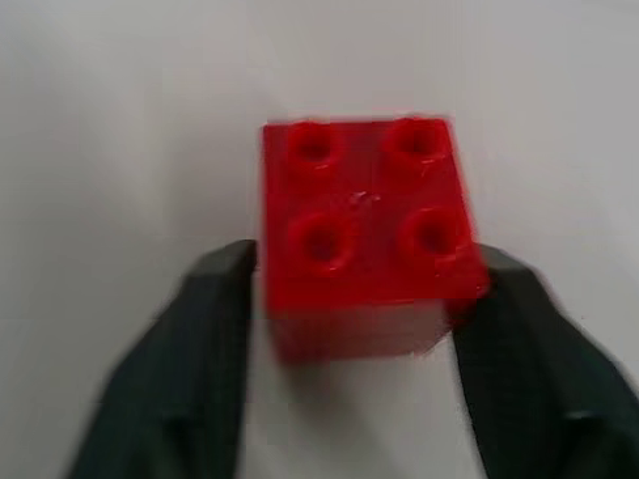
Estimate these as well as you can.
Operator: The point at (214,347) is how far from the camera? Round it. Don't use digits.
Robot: seven centimetres
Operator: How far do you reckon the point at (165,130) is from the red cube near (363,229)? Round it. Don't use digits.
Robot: seven centimetres
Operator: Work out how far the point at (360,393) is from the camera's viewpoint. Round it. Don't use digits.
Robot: ten centimetres
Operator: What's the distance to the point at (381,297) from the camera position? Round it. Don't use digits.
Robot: eight centimetres
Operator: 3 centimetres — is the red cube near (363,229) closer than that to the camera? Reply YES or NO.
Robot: NO
